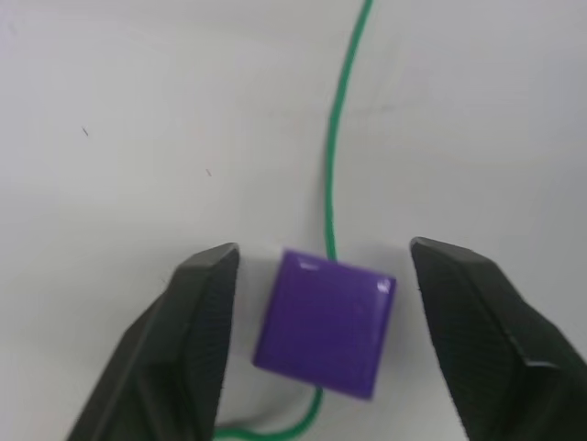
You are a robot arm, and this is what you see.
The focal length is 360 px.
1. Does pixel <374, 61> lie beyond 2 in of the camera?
yes
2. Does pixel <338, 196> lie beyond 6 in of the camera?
no
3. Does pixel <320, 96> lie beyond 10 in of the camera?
no
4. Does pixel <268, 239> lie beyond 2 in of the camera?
yes
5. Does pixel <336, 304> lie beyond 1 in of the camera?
yes
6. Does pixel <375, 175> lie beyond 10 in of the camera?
no
